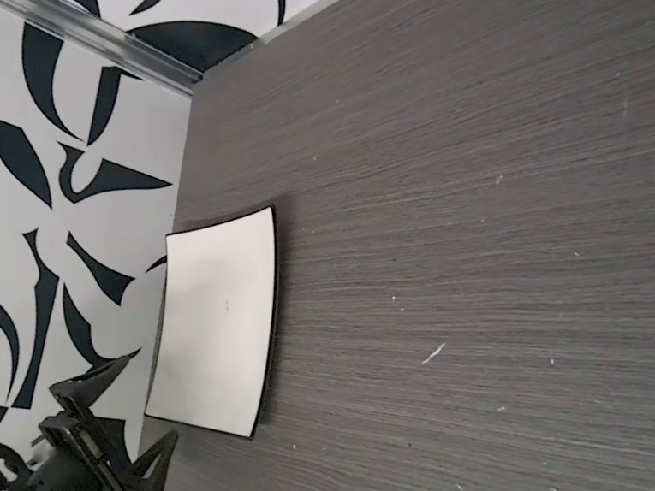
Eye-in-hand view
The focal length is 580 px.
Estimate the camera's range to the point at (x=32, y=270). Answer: 68.7 cm
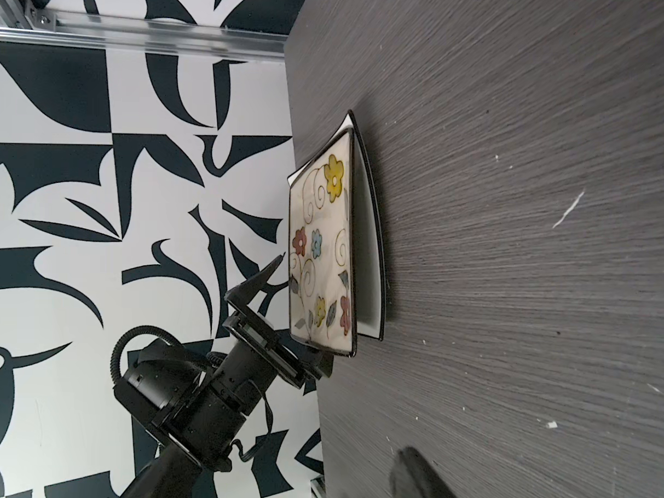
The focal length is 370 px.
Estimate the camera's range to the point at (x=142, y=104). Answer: 57.8 cm
